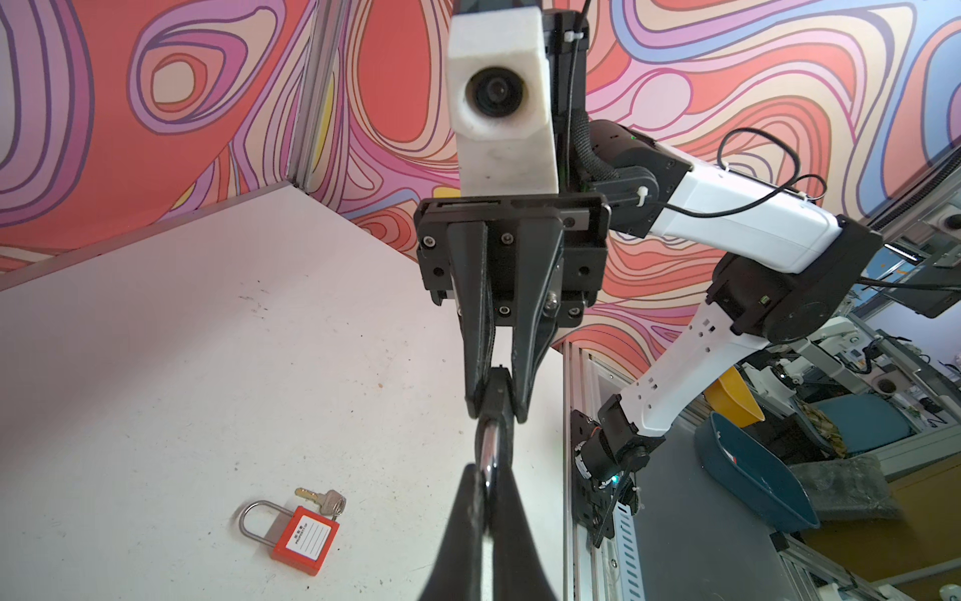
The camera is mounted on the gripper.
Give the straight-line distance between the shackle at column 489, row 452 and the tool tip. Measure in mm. 9
